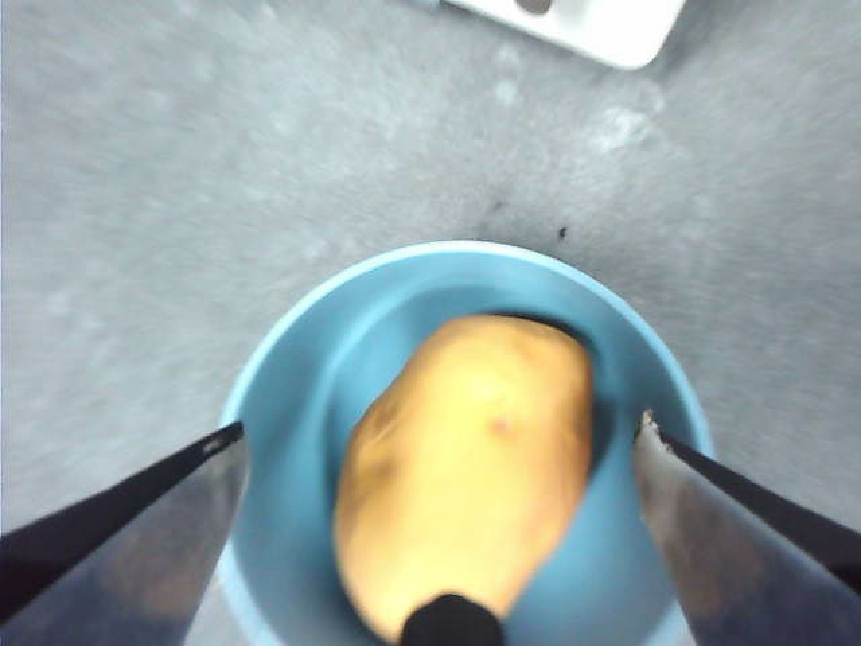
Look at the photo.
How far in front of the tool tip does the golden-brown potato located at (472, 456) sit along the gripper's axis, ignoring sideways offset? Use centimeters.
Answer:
0.9 cm
